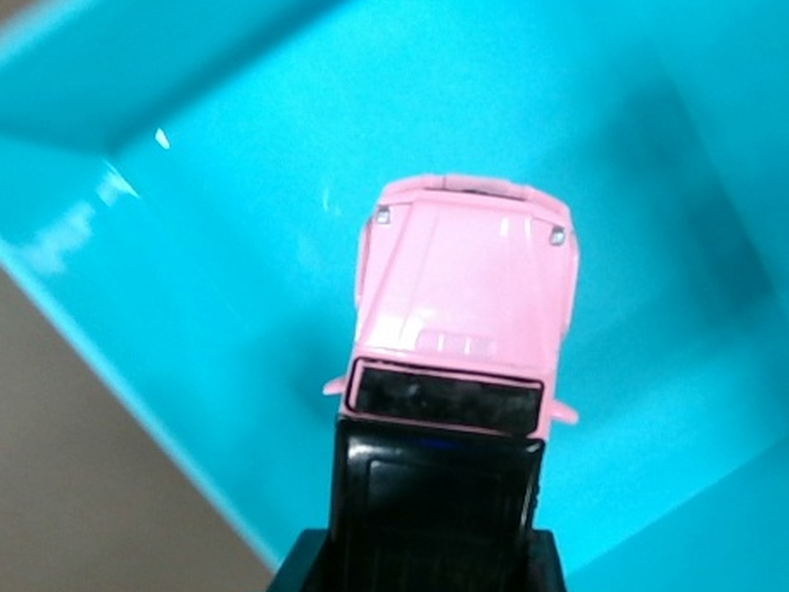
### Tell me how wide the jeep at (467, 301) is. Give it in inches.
~1.9 inches

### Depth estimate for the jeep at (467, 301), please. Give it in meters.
~0.144 meters

